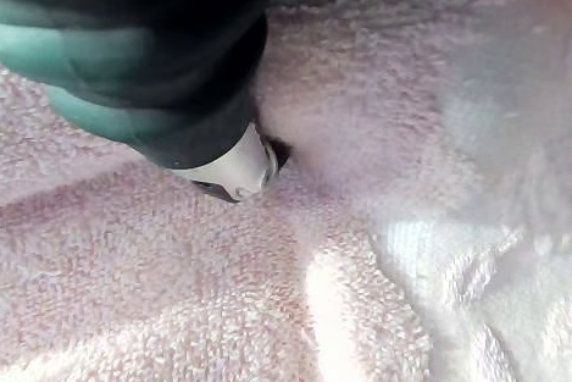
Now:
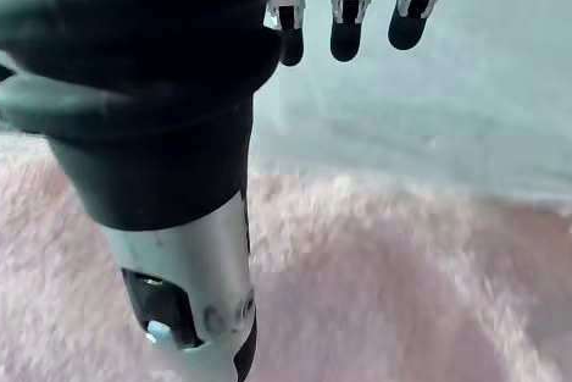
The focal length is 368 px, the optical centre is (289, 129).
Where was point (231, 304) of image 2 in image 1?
on the gripper
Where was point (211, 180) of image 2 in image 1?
on the gripper
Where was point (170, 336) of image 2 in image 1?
on the gripper
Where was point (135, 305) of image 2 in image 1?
on the gripper
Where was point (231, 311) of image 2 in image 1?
on the gripper
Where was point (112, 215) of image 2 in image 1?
on the gripper
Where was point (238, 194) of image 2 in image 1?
on the gripper
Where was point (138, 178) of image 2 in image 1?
on the gripper
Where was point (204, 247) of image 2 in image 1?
on the gripper
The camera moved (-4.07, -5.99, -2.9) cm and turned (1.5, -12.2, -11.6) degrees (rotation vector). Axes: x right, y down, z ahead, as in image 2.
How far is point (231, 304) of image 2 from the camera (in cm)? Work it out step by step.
Match in image 1: it moves with the camera, so can't triangulate
Depth: about 7.4 cm
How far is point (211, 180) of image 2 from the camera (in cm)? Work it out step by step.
Match in image 1: it moves with the camera, so can't triangulate
Depth: about 6.2 cm
